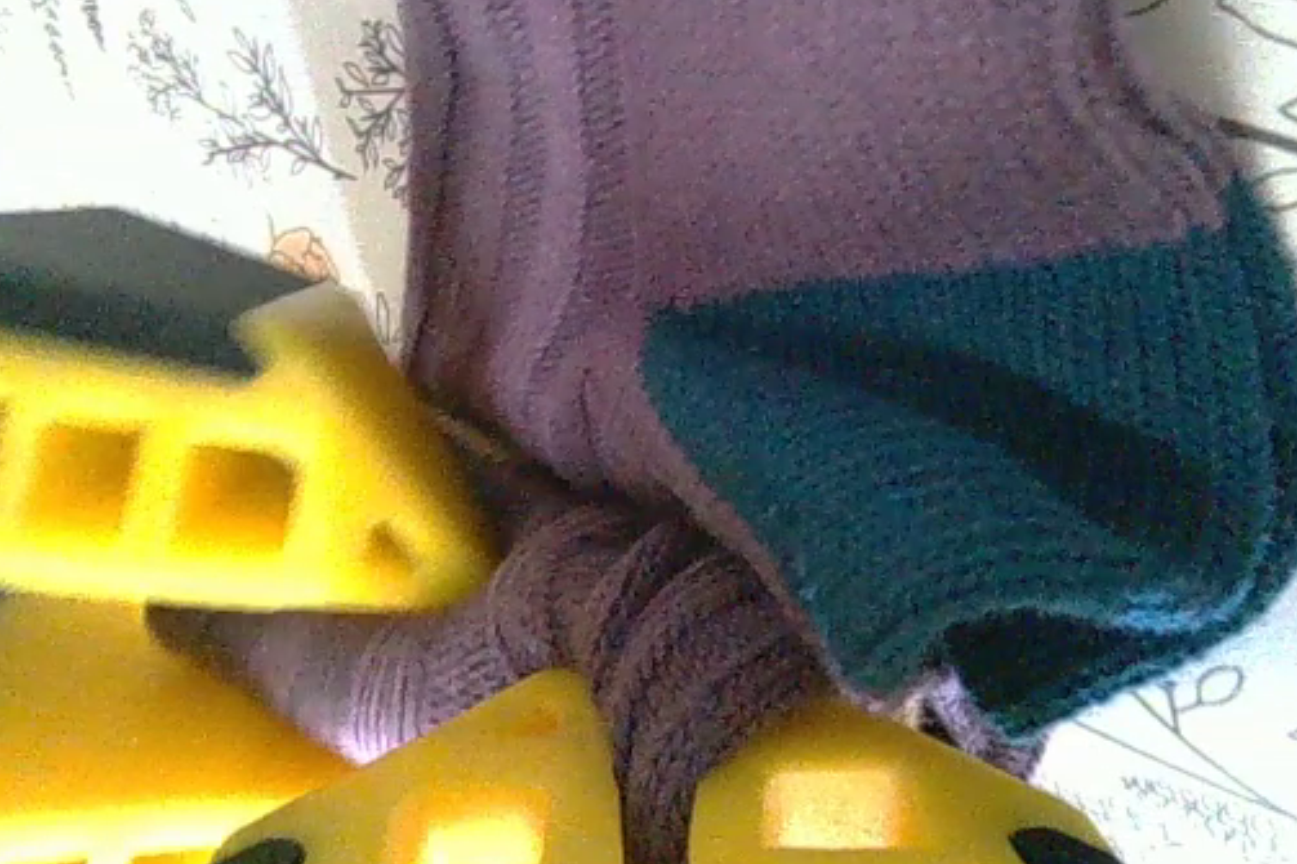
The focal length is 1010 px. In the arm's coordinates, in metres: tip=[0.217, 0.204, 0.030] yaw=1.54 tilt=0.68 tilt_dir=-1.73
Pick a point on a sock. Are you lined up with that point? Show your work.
Sock: at (821, 243)
Where the gripper would land if it went straight down: (786, 598)
Error right in the image: about 0.008 m
Error up in the image: about 0.044 m
Image right, in the arm's axes = (cos(yaw), sin(yaw)) = (cos(1.54), sin(1.54)) = (0.031, 1.000)
Image up, in the arm's axes = (-sin(yaw), cos(yaw)) = (-1.000, 0.031)
Move = error right * image right + error up * image up = 0.008 * (0.031, 1.000) + 0.044 * (-1.000, 0.031) = (-0.044, 0.009) m
Target = tip + move = (0.217, 0.204) + (-0.044, 0.009) = (0.173, 0.213) m
Length of the move = sqrt((-0.044)^2 + 0.009^2) = 0.045 m
Lined up (within 0.02 m)? 0.045 >= 0.02, so no
